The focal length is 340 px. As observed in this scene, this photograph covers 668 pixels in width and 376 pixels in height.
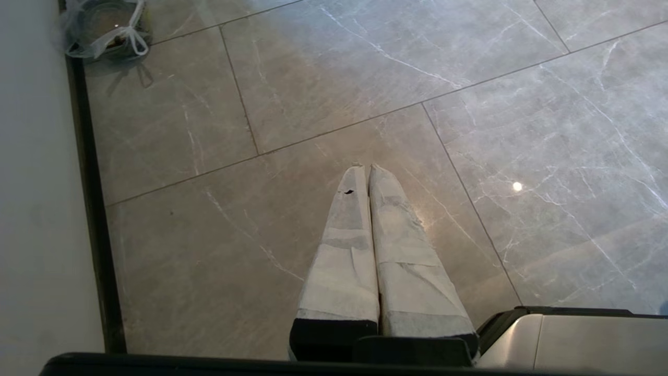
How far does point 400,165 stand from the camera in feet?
2.536

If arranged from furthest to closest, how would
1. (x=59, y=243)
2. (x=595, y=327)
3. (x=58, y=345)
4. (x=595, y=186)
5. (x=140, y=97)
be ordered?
1. (x=140, y=97)
2. (x=595, y=186)
3. (x=59, y=243)
4. (x=58, y=345)
5. (x=595, y=327)

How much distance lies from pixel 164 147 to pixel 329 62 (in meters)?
0.455

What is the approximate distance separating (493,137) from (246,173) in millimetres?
581

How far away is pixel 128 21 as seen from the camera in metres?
0.793

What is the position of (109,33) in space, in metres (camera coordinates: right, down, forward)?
(-0.502, -0.362, 0.756)

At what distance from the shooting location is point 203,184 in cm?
77.1

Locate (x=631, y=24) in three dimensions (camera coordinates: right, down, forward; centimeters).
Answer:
(78.1, -44.5, 88.1)

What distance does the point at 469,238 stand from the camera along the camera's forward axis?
71.9 cm

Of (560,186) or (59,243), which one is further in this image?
(560,186)

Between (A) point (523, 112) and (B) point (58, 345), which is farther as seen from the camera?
(A) point (523, 112)

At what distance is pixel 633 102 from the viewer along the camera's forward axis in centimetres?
81.0

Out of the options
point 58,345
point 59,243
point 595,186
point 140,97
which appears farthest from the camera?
point 140,97

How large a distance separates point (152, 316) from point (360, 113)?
0.634 meters

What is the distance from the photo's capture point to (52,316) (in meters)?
0.549

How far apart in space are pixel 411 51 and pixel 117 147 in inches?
30.06

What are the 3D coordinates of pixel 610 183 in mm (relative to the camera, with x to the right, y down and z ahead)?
(618, -26, 749)

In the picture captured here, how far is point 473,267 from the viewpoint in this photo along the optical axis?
70.0 centimetres

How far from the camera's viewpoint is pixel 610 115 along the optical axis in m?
0.801

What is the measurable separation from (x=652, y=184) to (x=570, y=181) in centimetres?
17.6

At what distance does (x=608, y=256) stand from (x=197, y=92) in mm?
1003

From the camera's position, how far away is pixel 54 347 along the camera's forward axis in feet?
1.743
